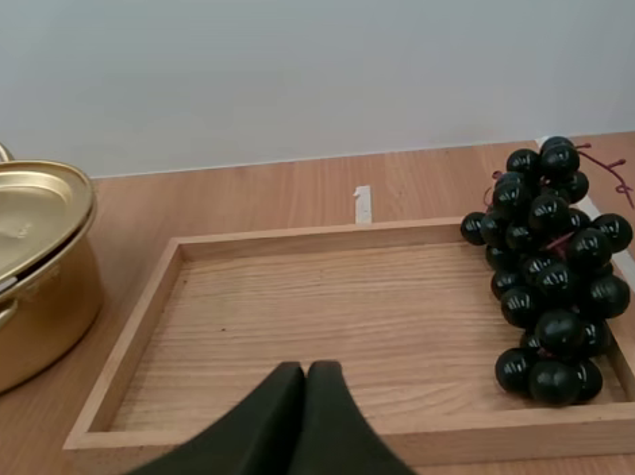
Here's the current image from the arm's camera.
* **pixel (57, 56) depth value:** 44.8 cm
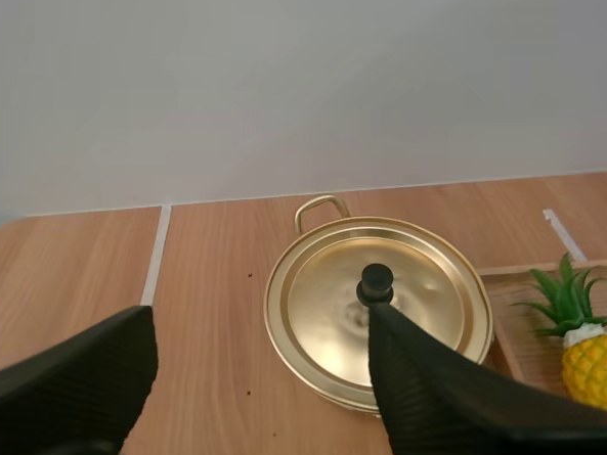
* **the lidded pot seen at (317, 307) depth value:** 30.4 cm
